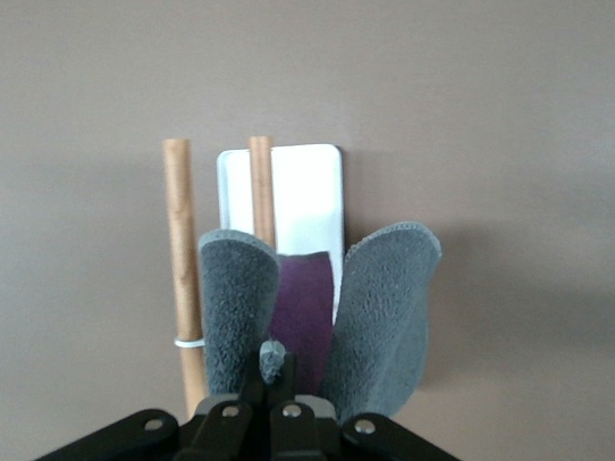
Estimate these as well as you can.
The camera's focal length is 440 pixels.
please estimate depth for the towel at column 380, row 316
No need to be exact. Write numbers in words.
twenty centimetres
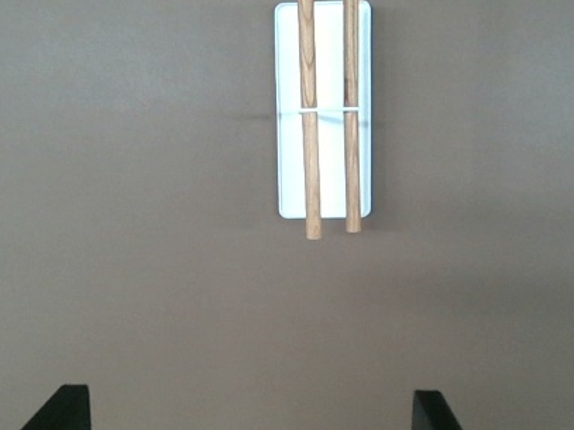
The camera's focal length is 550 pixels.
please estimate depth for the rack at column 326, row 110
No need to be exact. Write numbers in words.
fifty-three centimetres
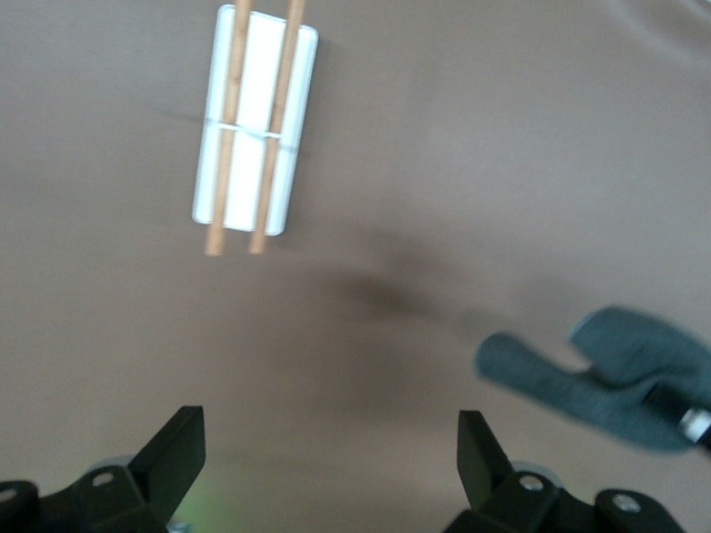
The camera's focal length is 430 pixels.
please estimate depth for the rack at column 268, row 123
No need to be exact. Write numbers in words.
forty-three centimetres
